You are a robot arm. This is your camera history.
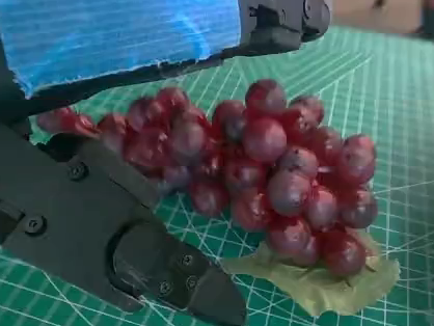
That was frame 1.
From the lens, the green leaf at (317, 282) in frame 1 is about 0.18 meters away.
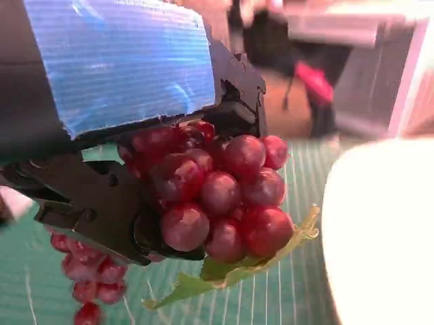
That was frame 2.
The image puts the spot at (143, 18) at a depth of 0.06 meters.
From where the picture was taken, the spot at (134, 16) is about 0.06 meters away.
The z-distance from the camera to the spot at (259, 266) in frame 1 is 0.18 meters.
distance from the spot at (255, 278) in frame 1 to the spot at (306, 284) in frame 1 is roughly 0.02 meters
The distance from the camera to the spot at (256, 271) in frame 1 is 0.18 meters.
